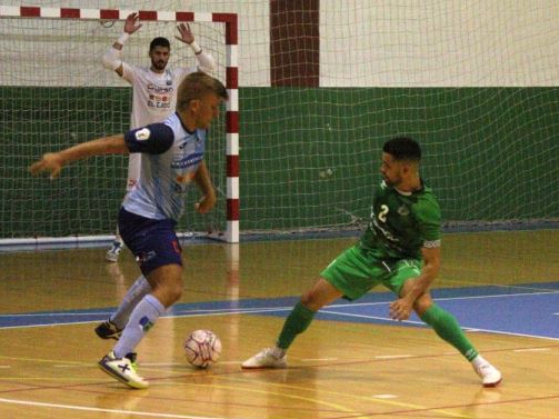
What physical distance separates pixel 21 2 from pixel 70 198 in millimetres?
2560

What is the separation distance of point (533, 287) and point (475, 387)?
346 inches

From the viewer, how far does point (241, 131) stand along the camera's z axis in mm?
32237

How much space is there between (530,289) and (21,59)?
958cm

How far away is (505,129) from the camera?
3544 cm

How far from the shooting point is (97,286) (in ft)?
74.0

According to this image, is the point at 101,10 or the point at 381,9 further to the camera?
the point at 381,9

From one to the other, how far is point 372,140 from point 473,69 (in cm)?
238

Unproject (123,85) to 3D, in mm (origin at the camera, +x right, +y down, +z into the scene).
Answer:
(-2011, -1609, 30277)

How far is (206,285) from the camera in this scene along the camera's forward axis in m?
22.6

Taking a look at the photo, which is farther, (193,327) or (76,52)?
(76,52)

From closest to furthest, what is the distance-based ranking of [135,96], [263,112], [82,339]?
[82,339]
[135,96]
[263,112]

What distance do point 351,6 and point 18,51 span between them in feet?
21.2

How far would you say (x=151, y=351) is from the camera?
51.6ft

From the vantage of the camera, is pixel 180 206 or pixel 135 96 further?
pixel 135 96

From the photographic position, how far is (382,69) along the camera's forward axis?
34.3 metres

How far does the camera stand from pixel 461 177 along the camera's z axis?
34895 millimetres

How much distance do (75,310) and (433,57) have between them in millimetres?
16006

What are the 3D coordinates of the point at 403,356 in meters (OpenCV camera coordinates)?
(0.83, 0.97, 15.53)

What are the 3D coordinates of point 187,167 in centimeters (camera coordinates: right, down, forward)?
(-55, -25, 1389)

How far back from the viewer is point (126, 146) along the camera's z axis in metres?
13.2

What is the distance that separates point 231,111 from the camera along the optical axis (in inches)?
1184

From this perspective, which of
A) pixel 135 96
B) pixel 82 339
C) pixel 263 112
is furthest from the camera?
pixel 263 112
